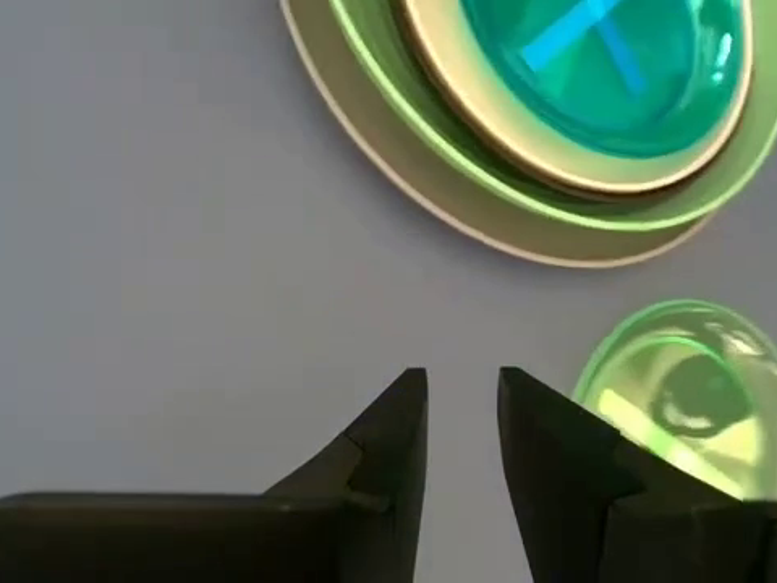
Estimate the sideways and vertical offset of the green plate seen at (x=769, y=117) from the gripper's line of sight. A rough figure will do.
Right: 16 cm, up: 5 cm.

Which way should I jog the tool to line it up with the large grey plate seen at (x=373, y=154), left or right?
Left.

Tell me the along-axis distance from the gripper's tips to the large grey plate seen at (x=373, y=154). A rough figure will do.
11 cm.

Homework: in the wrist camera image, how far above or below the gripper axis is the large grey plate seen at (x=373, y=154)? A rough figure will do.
Up: 4 cm.

